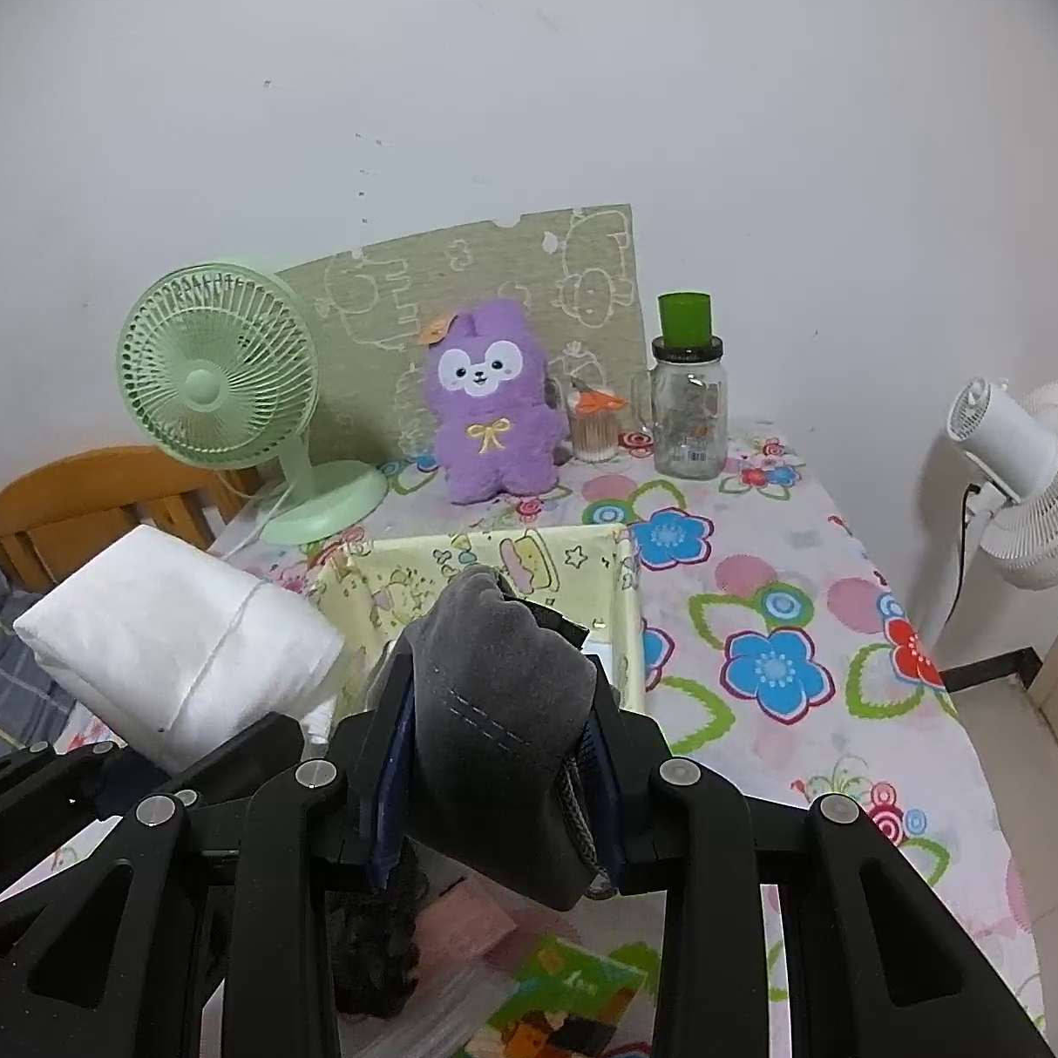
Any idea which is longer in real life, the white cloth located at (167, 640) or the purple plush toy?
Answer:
The purple plush toy
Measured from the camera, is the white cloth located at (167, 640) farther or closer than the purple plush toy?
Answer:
Closer
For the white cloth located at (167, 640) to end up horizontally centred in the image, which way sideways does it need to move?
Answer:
Right
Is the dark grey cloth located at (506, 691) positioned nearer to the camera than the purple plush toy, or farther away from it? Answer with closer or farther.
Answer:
Closer
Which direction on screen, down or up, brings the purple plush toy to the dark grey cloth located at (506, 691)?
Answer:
Down
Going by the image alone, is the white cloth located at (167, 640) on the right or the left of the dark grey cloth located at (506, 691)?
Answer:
Left
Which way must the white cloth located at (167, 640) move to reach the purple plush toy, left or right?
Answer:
Right
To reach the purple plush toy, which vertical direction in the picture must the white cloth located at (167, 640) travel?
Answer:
Up
